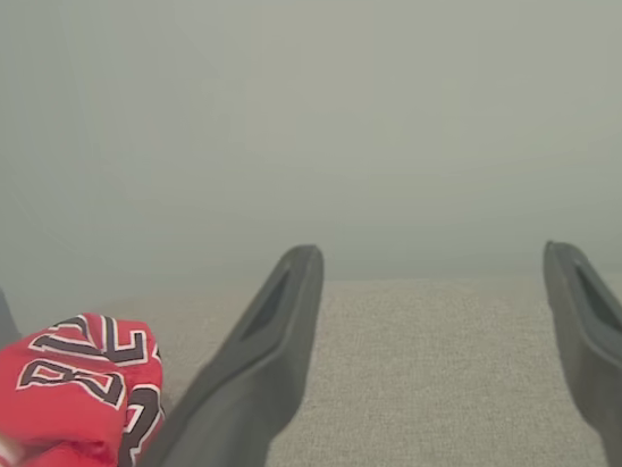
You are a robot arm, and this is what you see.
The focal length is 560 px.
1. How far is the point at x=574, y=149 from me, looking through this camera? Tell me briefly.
Looks like 678 mm.
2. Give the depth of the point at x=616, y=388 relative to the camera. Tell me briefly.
About 69 mm.
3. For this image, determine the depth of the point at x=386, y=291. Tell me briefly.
489 mm from the camera.
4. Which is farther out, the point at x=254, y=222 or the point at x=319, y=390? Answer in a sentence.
That's the point at x=254, y=222.
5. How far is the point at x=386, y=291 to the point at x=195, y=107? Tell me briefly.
roughly 381 mm
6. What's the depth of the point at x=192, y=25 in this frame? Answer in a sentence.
The point at x=192, y=25 sits about 694 mm away.
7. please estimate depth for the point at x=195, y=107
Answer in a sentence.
The camera is 736 mm from the point at x=195, y=107.
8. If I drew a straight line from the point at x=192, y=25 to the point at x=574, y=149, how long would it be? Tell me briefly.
Straight line: 496 mm.
